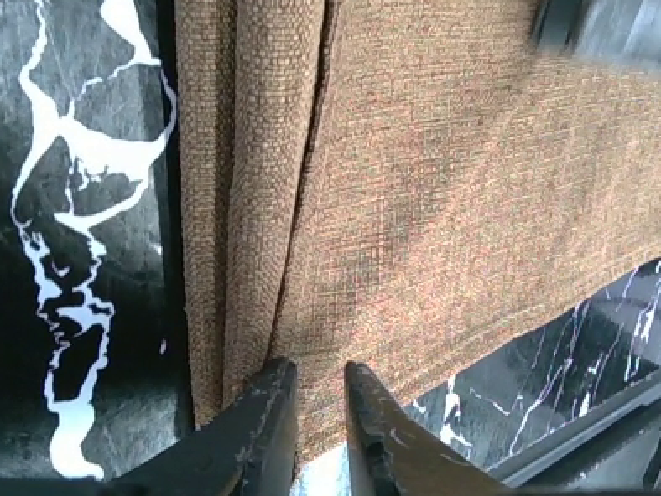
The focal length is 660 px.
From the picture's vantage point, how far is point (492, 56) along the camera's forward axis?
0.158 m

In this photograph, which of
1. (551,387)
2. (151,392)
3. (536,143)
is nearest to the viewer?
(151,392)

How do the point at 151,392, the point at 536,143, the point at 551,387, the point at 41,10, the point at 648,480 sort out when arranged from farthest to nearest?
1. the point at 648,480
2. the point at 551,387
3. the point at 536,143
4. the point at 151,392
5. the point at 41,10

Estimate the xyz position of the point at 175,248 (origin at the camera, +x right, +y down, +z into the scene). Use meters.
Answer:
(-0.029, 0.000, 0.124)

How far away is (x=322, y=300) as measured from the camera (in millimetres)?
147

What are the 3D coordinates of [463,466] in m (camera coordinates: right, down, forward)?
(0.018, 0.030, 0.087)

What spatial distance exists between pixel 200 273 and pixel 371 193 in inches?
1.71

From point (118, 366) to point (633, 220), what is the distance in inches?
7.99

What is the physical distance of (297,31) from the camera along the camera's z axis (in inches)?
4.42

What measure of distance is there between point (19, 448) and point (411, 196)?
98 millimetres

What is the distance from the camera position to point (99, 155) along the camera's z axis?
10.8 cm

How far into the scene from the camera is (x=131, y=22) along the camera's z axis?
105mm

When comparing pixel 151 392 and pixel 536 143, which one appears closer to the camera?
pixel 151 392

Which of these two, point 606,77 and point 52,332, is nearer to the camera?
point 52,332

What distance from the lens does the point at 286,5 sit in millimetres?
109

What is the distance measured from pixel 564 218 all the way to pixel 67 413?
16.1 cm

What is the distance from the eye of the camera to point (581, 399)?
29.8cm

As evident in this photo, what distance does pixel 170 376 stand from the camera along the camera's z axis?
13.2 cm

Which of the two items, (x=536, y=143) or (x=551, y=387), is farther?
(x=551, y=387)

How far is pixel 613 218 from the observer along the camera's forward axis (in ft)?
0.776

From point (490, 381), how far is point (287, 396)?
0.121m

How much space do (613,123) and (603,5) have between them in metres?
0.079

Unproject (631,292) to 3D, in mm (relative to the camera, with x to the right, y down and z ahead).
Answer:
(135, 20, 292)
